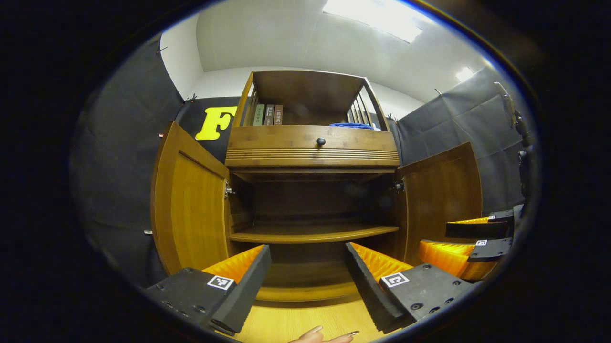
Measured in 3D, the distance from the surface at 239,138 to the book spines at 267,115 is 37.0 cm.
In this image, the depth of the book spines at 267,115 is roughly 72.7 cm.
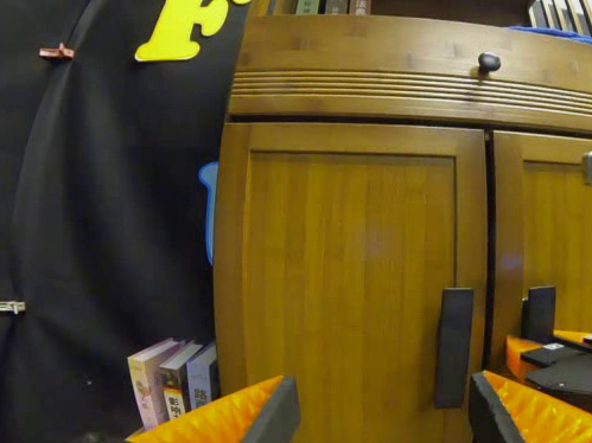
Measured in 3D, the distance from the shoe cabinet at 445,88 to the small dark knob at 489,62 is 6.2 cm.
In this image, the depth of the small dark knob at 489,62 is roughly 33.5 cm.
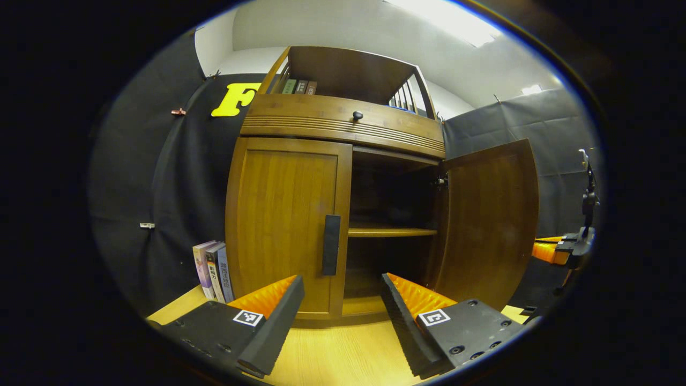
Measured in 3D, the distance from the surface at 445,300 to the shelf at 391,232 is 33.3 cm.
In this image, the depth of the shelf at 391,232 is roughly 40.6 cm.
